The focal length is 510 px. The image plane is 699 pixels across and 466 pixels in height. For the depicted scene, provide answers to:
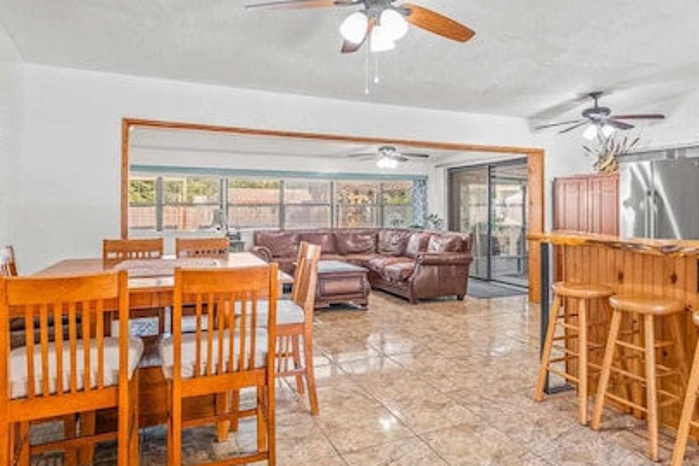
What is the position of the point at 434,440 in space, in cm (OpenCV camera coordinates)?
(44, 105, 262)

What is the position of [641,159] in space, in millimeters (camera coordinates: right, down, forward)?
(3317, -834, 5499)

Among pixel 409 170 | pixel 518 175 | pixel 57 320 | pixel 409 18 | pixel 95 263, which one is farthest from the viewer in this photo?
pixel 409 170

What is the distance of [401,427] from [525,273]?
589 cm

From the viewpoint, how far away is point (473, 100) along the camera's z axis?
5.14 metres

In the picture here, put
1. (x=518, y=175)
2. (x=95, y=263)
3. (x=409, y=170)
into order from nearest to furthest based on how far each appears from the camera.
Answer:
(x=95, y=263)
(x=518, y=175)
(x=409, y=170)

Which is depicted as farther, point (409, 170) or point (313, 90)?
point (409, 170)

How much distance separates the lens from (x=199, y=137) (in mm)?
7531

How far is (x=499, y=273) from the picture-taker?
8390mm

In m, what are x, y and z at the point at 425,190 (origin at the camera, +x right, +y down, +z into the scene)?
(1.51, -0.84, 9.82)

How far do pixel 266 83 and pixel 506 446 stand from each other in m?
3.50

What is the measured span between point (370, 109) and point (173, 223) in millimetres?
4619

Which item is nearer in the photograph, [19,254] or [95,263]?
[95,263]

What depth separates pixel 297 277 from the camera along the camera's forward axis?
3512 millimetres

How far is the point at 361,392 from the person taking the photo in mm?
3349

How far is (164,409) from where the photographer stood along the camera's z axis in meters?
2.58

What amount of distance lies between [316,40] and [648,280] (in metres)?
2.58

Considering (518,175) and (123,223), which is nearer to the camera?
(123,223)

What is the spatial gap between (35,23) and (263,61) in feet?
4.76

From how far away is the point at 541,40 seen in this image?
3.40 meters

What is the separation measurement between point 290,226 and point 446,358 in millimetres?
5642

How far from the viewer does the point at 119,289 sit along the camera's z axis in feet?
6.18

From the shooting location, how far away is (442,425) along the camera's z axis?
2792mm
